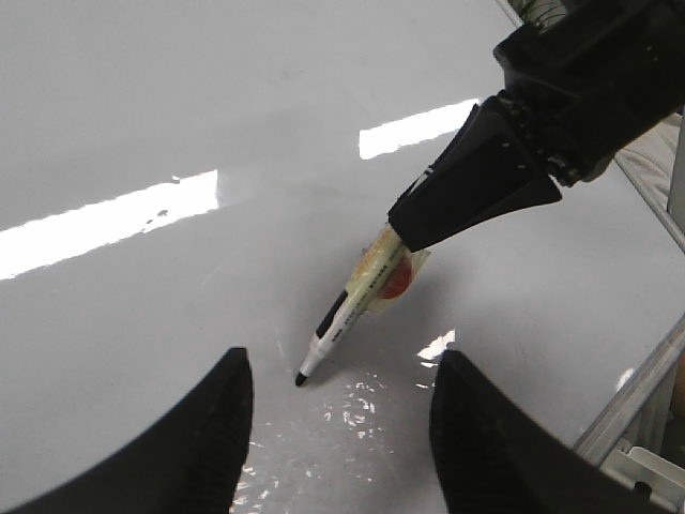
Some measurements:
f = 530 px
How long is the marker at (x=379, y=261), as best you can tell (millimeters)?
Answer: 98 millimeters
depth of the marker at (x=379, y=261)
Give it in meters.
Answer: 0.257 meters
